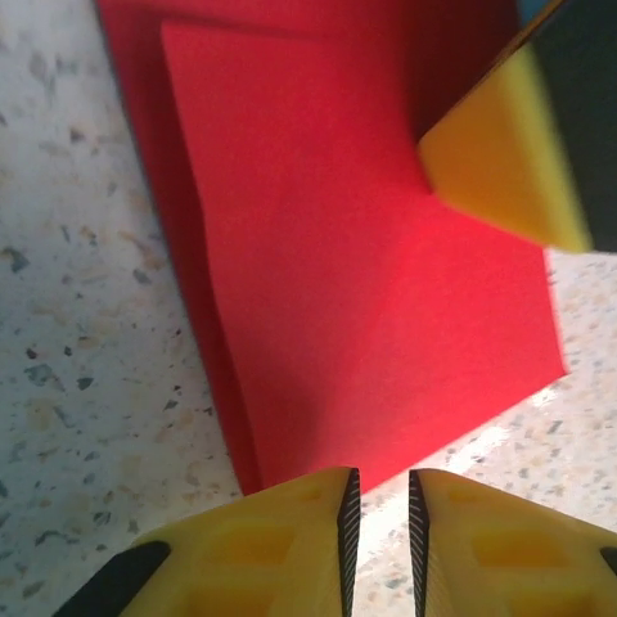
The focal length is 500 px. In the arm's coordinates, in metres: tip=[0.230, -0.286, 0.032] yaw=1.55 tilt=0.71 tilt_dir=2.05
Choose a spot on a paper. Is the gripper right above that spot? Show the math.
Paper: at (354, 257)
Spot straight below the gripper: (329, 453)
Offset right in the picture: about 0.005 m
Offset up in the picture: about 0.043 m
Picture right, in the arm's axes = (cos(yaw), sin(yaw)) = (cos(1.55), sin(1.55)) = (0.021, 1.000)
Picture up, in the arm's axes = (-sin(yaw), cos(yaw)) = (-1.000, 0.021)
Move = offset right * picture right + offset up * picture up = 0.005 * (0.021, 1.000) + 0.043 * (-1.000, 0.021) = (-0.043, 0.006) m
Target = tip + move = (0.230, -0.286) + (-0.043, 0.006) = (0.187, -0.280) m
Length of the move = sqrt((-0.043)^2 + 0.006^2) = 0.043 m
Lined up (within 0.02 m)? 0.043 >= 0.02, so no
